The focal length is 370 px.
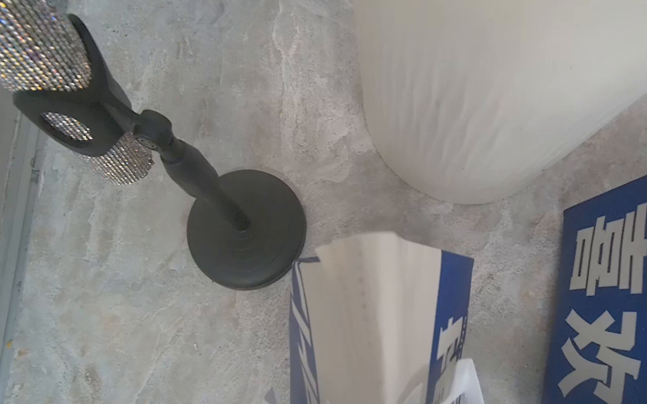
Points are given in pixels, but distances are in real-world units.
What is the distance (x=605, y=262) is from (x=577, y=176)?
0.410 ft

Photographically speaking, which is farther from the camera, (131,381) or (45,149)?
(45,149)

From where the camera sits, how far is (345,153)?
1.330 feet

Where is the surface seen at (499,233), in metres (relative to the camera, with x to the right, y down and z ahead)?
(0.180, 0.031, 0.357)

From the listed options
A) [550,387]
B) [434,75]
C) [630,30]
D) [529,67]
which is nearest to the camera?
[630,30]

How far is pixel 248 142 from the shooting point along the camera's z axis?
1.381 ft

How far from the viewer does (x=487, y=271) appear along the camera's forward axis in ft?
1.136

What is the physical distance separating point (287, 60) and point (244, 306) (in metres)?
0.257

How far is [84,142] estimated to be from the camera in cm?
22.3

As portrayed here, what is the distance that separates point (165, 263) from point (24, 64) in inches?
9.46

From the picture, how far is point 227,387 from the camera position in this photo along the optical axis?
0.342 meters

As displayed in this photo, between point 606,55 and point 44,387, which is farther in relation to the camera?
point 44,387

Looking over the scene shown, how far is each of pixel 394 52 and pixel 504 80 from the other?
0.235 feet

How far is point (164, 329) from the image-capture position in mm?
367

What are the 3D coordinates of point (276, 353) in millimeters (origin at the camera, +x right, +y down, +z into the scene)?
(-42, 134, 347)

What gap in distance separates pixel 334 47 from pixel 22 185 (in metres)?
0.353

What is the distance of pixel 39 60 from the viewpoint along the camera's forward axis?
0.178m

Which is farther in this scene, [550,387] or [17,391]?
[17,391]

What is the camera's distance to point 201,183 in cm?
27.0

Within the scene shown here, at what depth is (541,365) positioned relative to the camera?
31.2 cm

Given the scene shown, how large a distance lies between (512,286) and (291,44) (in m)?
0.346

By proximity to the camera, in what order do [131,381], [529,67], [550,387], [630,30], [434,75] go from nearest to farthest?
[630,30] → [529,67] → [434,75] → [550,387] → [131,381]

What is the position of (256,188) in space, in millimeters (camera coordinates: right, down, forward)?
(-62, -9, 385)
